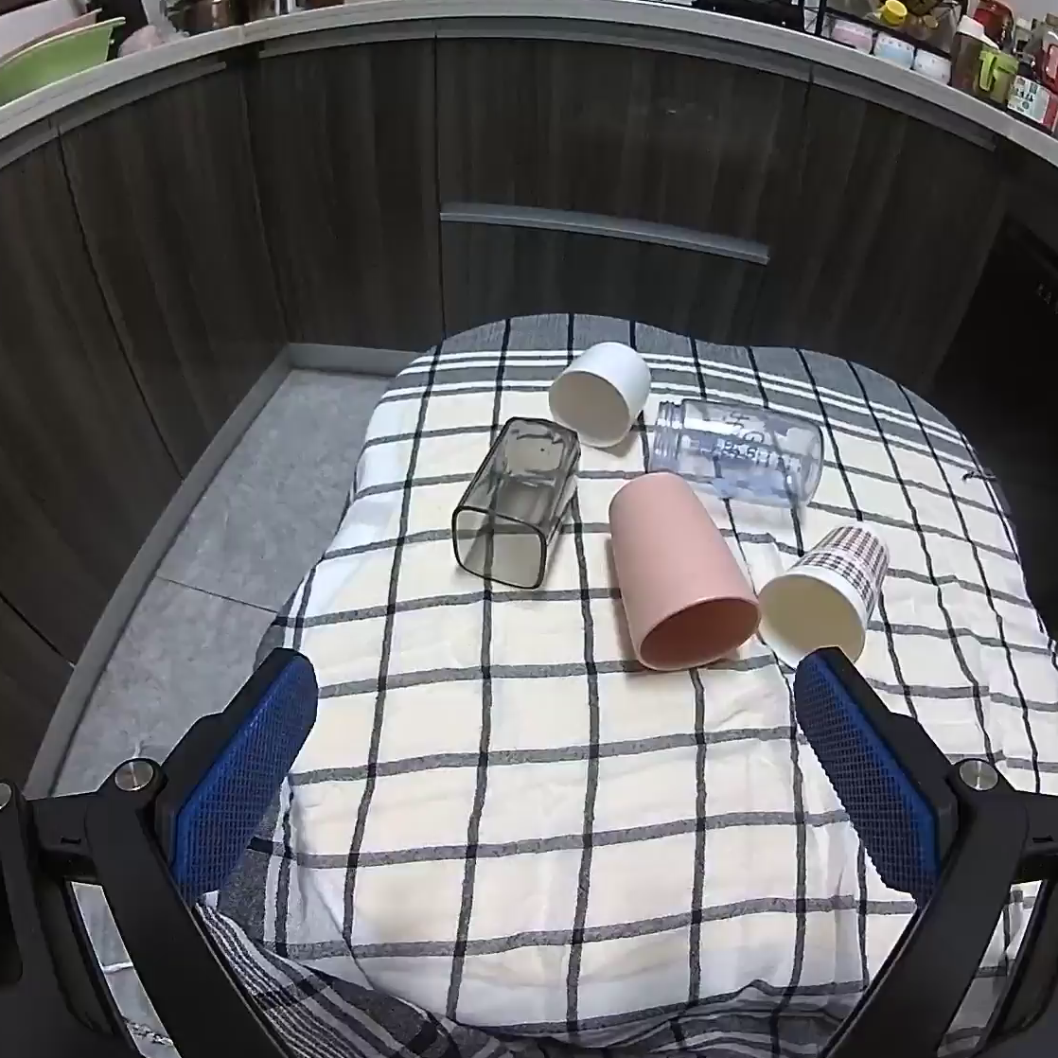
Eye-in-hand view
Query: How broad is the pink cup at pixel <712, 595> in mm? Tell me briefly.
Result: Something like 65 millimeters.
Query: What is the length of the pink cup at pixel <712, 595> at its widest or tallest, whichever is longer in mm? Tell me briefly.
Result: close to 122 millimeters
Query: Tell which is farther away: the pink cup at pixel <712, 595> or the white cup at pixel <596, 398>. Answer in a sentence.
Result: The white cup is further away.
